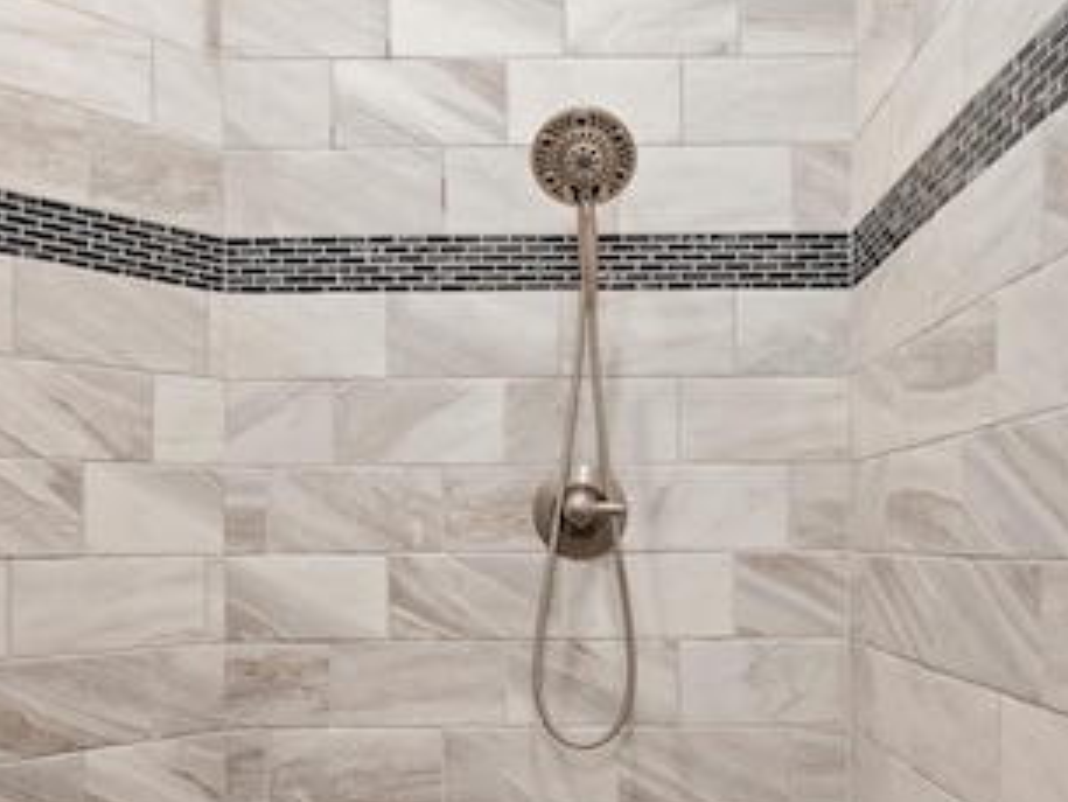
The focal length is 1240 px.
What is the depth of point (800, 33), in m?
1.99
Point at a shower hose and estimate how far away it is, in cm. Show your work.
Location: (555, 530)
Edges: (583, 194), (583, 747)
Apparent size = 747 - 194 = 553 px
Physical size ≈ 87.7 cm
Depth = focal length × physical size / apparent size = 1240 × 87.7 / 553 = 196.7 cm
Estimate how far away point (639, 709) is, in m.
2.01
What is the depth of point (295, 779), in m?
2.02
